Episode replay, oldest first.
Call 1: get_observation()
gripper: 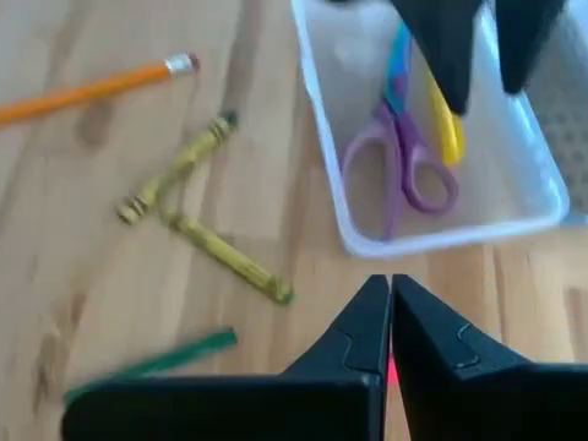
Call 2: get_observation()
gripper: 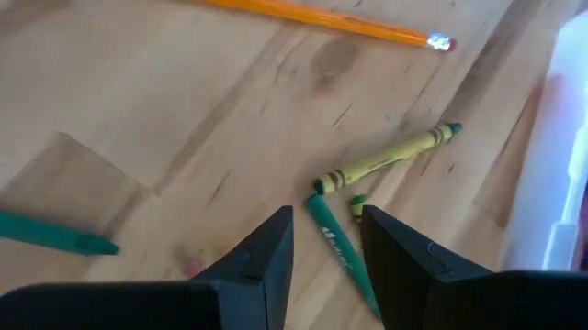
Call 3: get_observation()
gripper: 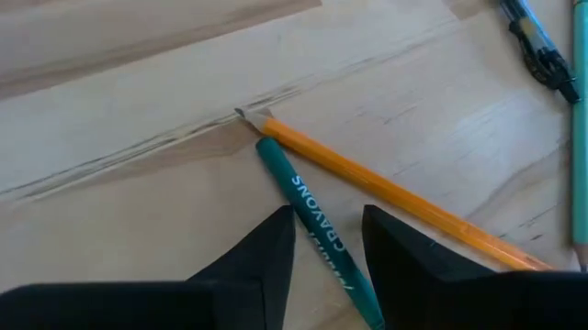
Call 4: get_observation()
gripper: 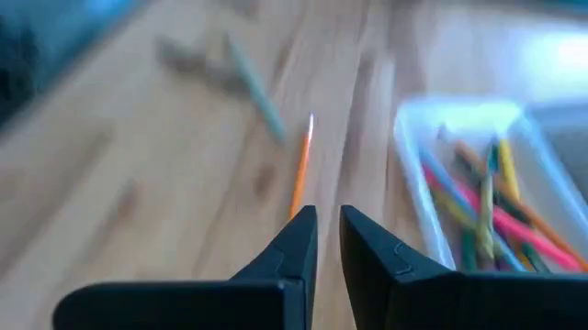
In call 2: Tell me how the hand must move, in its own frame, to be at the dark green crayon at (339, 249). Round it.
It's 1 centimetre to the right, 3 centimetres down and 2 centimetres forward.
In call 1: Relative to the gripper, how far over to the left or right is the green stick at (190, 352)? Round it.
About 9 centimetres to the left.
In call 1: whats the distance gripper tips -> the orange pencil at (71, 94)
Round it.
My estimate: 22 centimetres.
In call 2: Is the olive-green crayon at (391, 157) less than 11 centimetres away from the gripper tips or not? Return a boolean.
true
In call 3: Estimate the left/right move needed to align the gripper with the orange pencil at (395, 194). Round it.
2 centimetres to the right, more or less.
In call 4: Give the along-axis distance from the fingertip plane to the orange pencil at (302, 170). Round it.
Roughly 16 centimetres.
